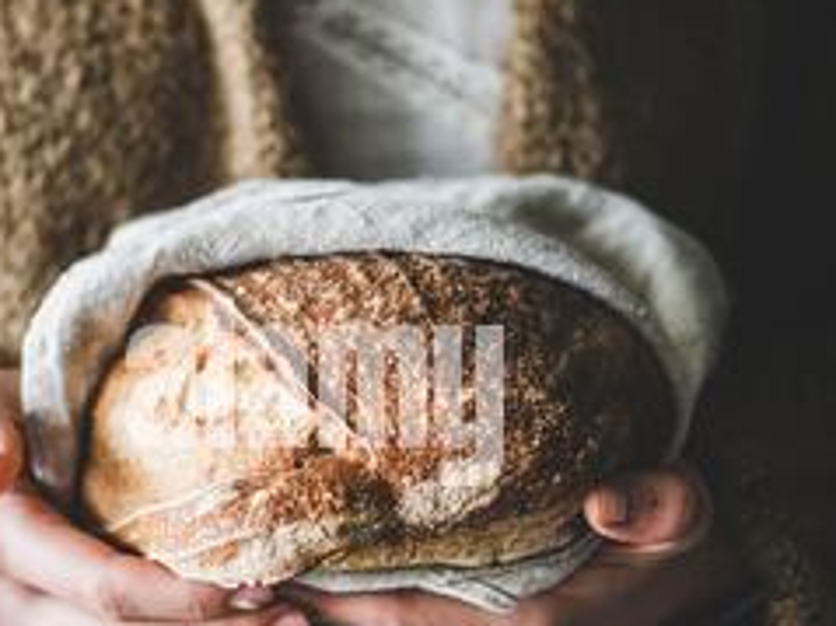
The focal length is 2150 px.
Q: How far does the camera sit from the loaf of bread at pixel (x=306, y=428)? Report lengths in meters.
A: 0.692 meters.
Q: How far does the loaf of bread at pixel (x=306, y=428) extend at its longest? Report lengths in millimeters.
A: 192 millimeters.
